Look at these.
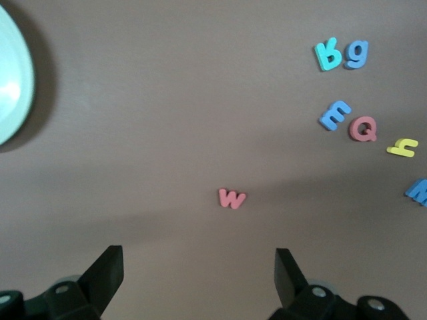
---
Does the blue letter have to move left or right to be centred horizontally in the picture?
left
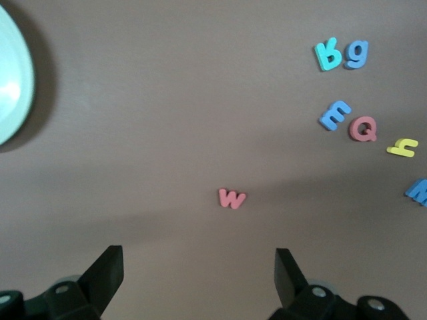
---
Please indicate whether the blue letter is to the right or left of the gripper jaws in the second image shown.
right
